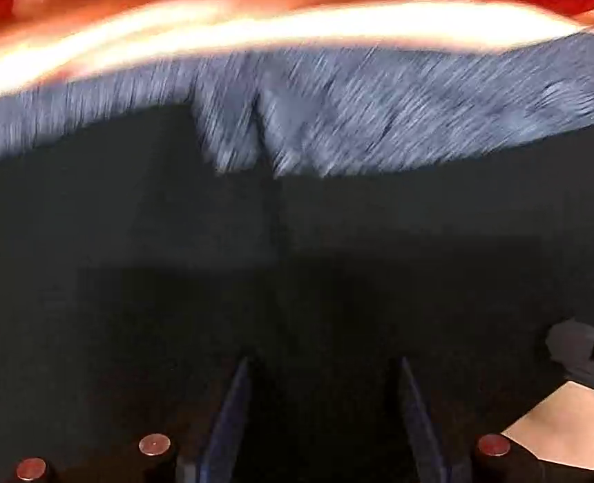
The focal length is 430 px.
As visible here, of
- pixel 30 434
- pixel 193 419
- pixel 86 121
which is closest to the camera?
pixel 193 419

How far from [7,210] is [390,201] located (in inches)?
7.25

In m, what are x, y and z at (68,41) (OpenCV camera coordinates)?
(-0.128, -0.110, 0.193)

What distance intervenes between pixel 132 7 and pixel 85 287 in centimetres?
15.1

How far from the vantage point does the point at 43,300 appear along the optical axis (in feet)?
0.526

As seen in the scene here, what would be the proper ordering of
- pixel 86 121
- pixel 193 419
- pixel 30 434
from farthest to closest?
pixel 86 121, pixel 30 434, pixel 193 419

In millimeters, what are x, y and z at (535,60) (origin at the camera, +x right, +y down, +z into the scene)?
(142, -111, 211)

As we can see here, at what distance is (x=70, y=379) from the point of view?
16.3 cm

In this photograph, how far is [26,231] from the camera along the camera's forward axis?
169 millimetres

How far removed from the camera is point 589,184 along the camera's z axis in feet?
0.660

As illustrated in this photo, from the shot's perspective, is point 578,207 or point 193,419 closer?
point 193,419

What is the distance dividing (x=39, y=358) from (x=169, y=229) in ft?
0.279

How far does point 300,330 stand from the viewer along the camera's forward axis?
0.173 meters

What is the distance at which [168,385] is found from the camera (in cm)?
16.3

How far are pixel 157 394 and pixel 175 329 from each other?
2.9 cm

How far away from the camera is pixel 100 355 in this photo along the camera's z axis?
0.167 metres

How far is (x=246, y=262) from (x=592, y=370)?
0.514 feet

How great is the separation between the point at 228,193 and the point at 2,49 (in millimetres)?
169

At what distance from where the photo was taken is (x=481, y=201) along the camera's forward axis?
0.639 feet

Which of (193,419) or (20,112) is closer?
(193,419)

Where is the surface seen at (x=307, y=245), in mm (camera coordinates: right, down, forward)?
(4, 2, 182)

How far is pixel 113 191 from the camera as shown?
179 mm
